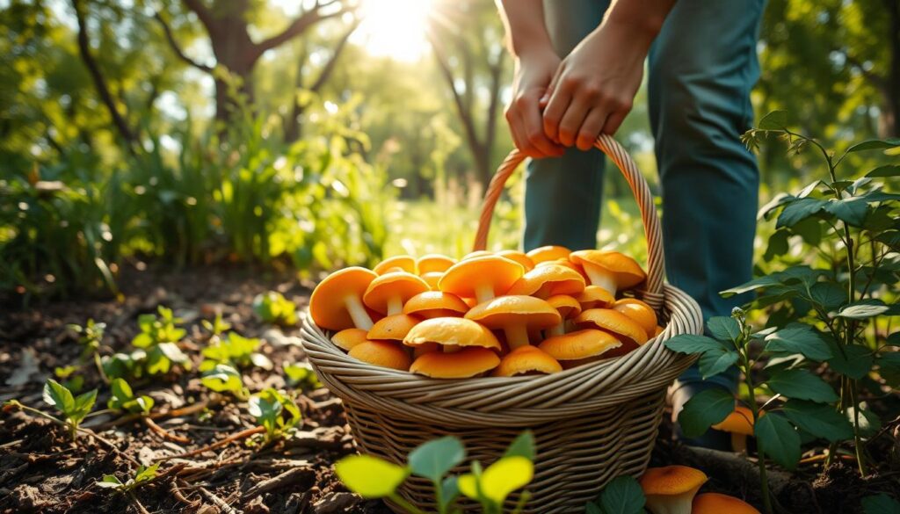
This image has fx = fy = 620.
I'd like to know the distance between the green leaf located at [370, 475] and the mushroom cap located at [452, 333]. Report lengths in millimeters.
220 mm

depth from camera for the mushroom cap located at [452, 333]
Report lengths in millimeters.
578 mm

What's the range from the camera to the spot at [616, 324] in millimeters?
646 mm

Can you tell how far the green leaf located at [370, 475] is from the camera in millimeters?
373 mm

